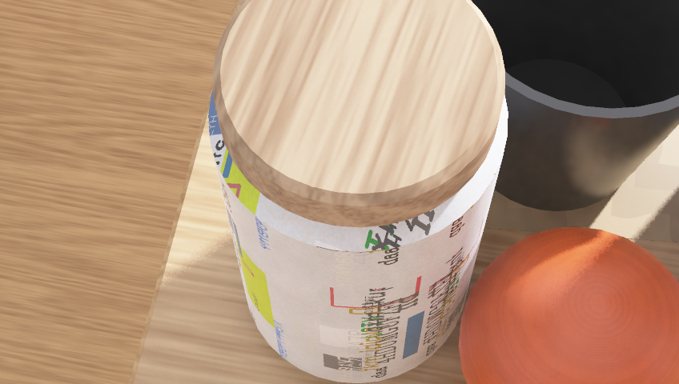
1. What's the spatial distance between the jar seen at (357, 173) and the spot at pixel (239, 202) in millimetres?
34
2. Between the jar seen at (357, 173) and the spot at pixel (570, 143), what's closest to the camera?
jar seen at (357, 173)
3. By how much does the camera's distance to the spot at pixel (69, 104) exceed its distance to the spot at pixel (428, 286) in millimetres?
1070
